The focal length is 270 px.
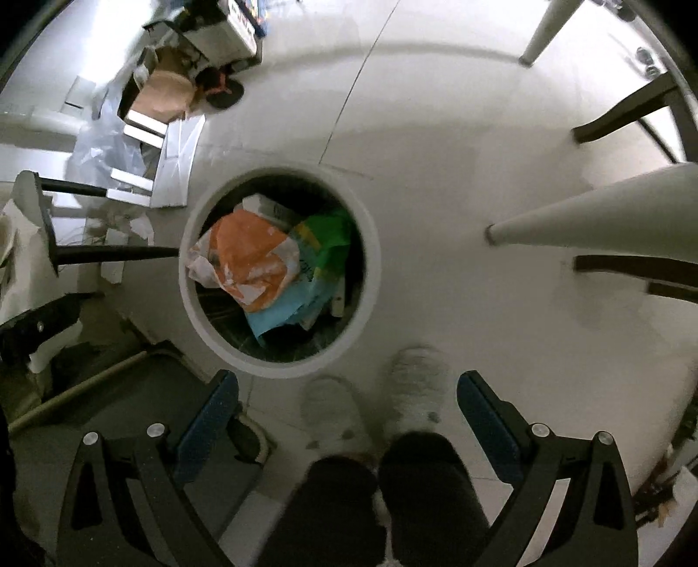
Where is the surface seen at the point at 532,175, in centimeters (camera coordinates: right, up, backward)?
(38.8, 25.1, -41.8)

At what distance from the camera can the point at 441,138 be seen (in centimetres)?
44.1

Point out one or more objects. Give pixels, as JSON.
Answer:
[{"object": "white carton", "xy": [266, 205]}, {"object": "round white trash bin", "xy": [371, 271]}]

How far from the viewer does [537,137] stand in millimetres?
400

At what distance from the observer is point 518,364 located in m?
0.454

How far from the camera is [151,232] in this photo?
0.644 meters

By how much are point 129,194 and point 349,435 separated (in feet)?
2.728

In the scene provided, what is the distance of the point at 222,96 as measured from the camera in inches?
20.94

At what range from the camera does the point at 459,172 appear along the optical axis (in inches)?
17.39

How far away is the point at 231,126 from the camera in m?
0.532

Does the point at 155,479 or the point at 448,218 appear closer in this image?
the point at 155,479

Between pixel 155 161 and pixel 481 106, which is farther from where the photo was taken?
pixel 155 161

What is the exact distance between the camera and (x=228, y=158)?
547 millimetres

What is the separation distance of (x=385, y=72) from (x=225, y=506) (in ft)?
3.268

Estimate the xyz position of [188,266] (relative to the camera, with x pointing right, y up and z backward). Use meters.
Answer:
(-0.196, 0.037, -0.297)

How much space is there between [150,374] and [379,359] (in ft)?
1.884

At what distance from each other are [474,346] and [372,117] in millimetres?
492

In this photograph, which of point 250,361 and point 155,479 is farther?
point 250,361
